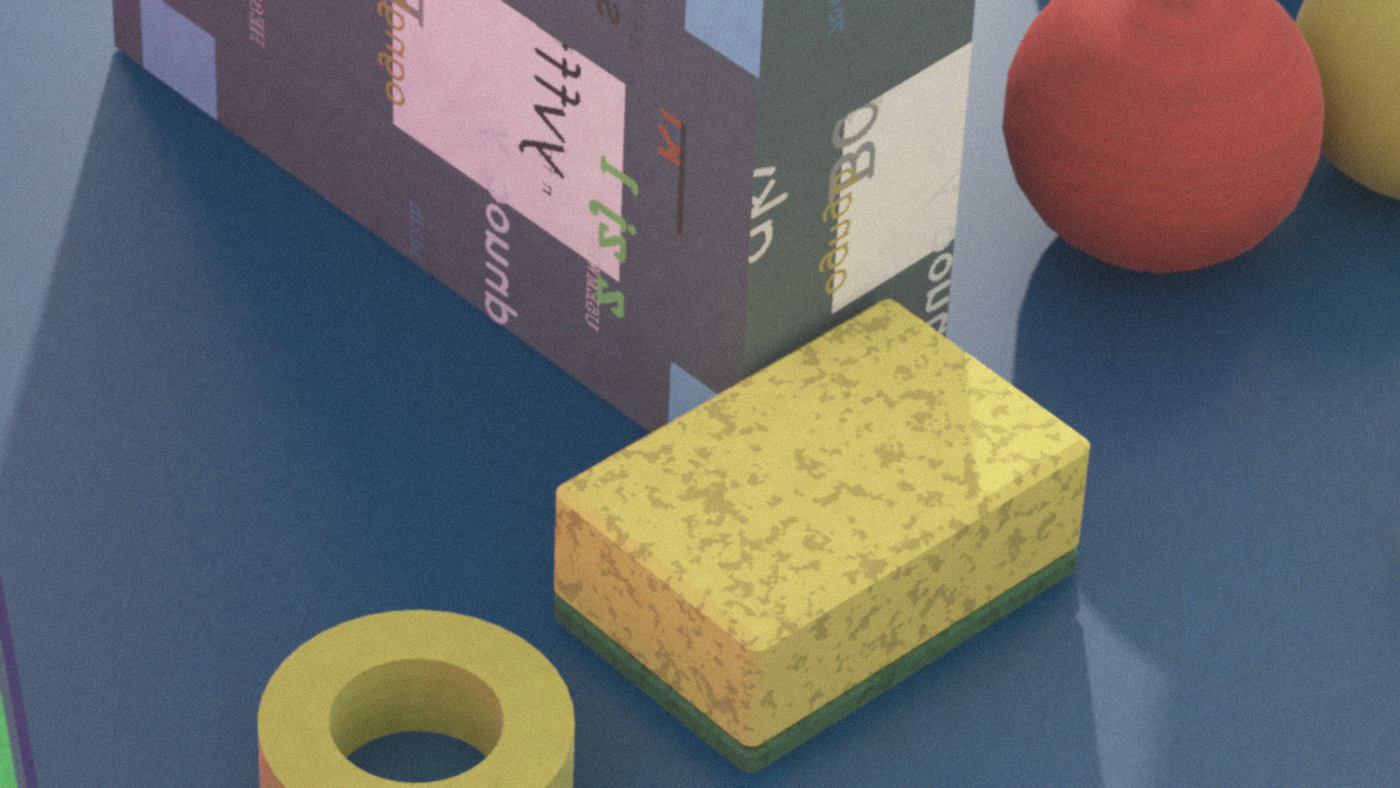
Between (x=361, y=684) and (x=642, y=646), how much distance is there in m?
0.054

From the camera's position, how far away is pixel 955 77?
99.6cm

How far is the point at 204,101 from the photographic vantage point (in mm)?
1099

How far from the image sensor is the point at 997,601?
0.990 metres

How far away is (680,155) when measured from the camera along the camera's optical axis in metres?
0.977

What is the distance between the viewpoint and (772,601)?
3.102 feet

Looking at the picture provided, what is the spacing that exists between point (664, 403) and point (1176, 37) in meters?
0.127

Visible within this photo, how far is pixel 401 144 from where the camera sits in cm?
104.9

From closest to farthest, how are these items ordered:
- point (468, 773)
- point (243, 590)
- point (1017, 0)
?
point (468, 773)
point (243, 590)
point (1017, 0)

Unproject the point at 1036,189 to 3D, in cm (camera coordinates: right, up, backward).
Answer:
(6.9, 4.2, -105.3)

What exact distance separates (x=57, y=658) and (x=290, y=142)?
150 mm

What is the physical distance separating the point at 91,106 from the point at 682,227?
17.3 centimetres

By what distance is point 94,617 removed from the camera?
986mm

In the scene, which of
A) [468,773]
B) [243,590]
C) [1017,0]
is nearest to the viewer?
[468,773]

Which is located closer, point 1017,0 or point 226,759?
point 226,759

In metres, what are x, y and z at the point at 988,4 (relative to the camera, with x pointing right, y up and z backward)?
(0.064, 0.086, -1.140)

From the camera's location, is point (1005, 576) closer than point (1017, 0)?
Yes

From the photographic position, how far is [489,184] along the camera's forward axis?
1.031 meters

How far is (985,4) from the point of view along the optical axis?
114.0cm

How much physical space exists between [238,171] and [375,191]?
0.038 metres

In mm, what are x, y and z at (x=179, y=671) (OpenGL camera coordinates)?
(-98, -52, -976)
